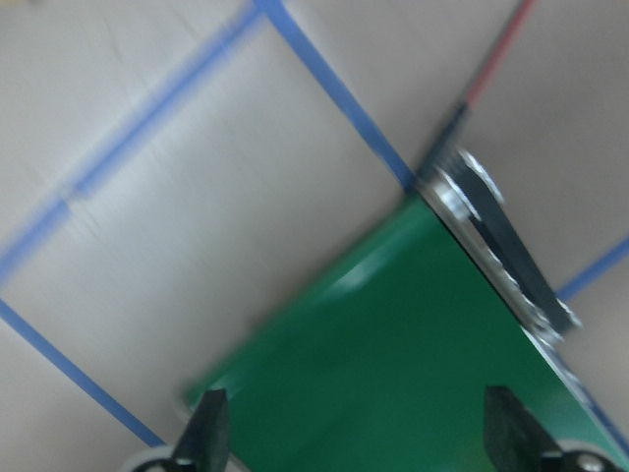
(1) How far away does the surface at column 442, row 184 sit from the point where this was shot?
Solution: approx. 0.263 m
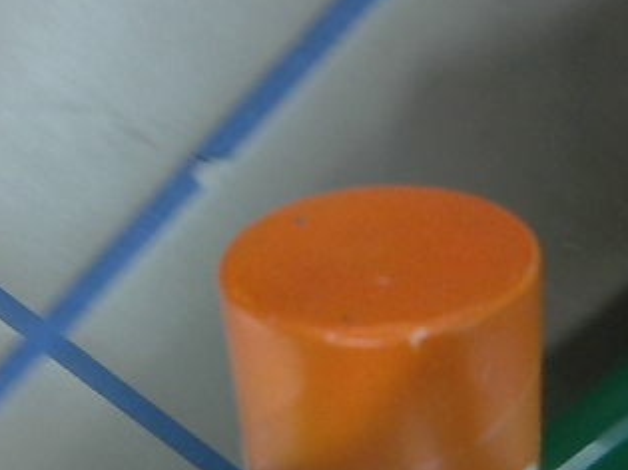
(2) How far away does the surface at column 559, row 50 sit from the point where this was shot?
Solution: approx. 0.265 m
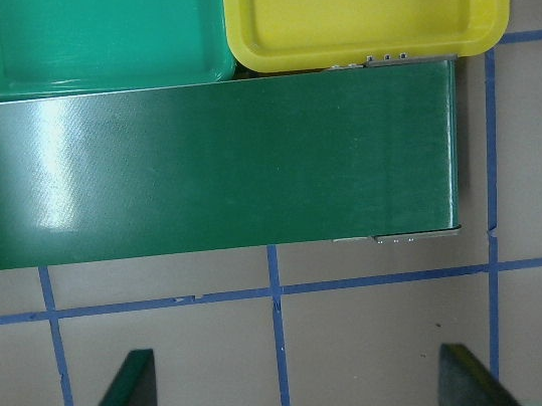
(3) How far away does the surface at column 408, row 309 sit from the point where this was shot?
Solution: approx. 0.528 m
